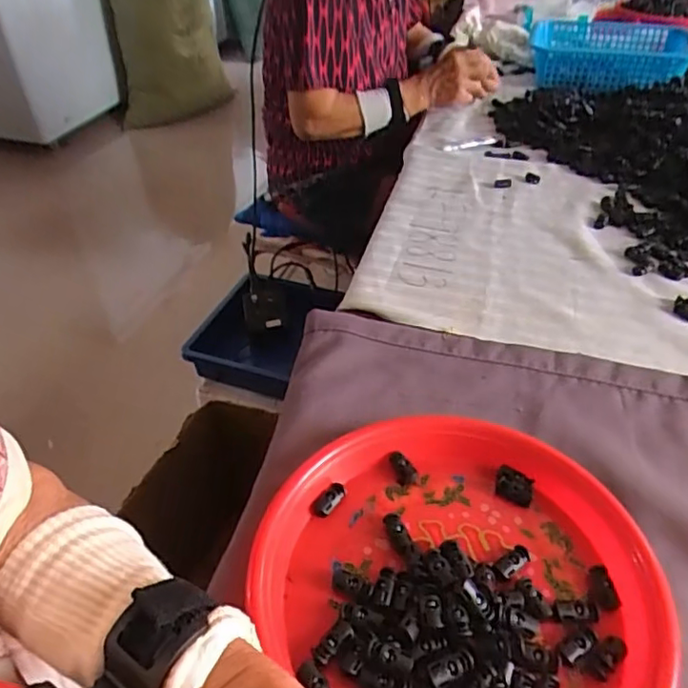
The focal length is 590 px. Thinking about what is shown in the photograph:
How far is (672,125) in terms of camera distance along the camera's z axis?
82.8cm

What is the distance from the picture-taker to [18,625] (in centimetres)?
28.6

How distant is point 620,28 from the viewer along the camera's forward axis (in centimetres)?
118.6

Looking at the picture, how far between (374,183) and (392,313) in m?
0.536

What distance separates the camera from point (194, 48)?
82.66 inches

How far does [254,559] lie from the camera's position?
1.314 ft

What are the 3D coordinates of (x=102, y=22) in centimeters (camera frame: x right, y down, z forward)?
(-85.9, -114.4, 209.3)

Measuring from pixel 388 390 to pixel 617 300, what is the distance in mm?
286

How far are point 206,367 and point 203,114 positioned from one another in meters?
1.638

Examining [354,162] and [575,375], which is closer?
[575,375]

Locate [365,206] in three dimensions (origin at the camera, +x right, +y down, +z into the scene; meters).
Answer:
(0.040, -0.259, 1.106)

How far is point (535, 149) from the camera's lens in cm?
94.4

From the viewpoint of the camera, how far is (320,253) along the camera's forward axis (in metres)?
1.134

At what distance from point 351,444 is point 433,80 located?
74.8 cm

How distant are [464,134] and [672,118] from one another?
11.88 inches

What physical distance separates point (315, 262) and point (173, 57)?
4.647 ft

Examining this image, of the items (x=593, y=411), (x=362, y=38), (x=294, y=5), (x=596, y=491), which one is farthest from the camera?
(x=362, y=38)

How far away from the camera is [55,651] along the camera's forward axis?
0.274 meters

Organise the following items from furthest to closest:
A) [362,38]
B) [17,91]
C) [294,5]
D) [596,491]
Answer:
[17,91] → [362,38] → [294,5] → [596,491]

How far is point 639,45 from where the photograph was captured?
1196 millimetres

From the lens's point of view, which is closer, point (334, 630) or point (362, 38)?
point (334, 630)

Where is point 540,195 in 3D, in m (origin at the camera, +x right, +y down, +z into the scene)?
(0.272, -0.205, 0.809)

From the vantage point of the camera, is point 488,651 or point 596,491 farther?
point 596,491
